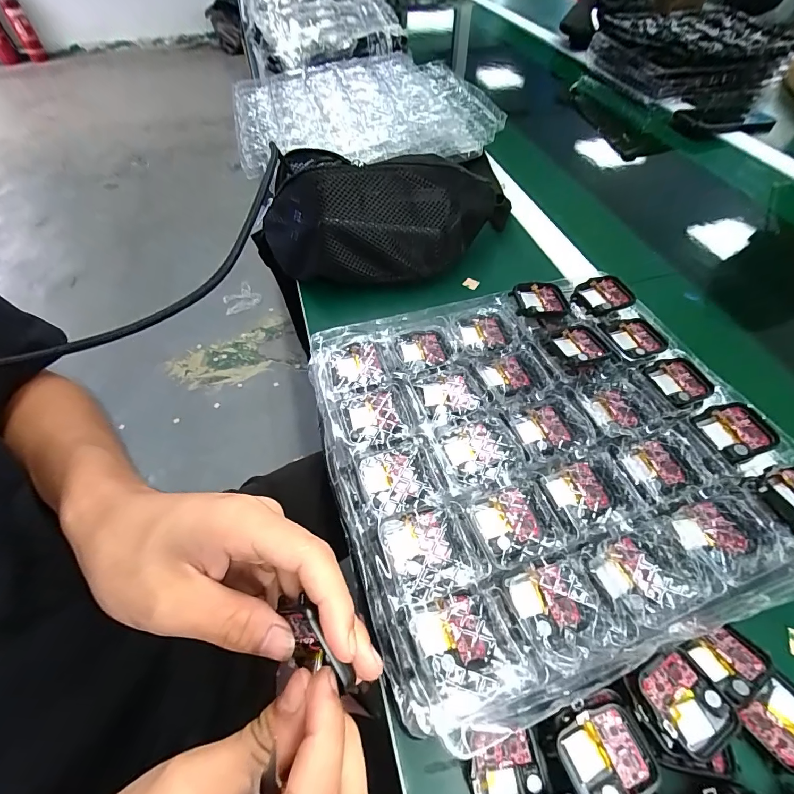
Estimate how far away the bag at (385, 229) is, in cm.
43.1
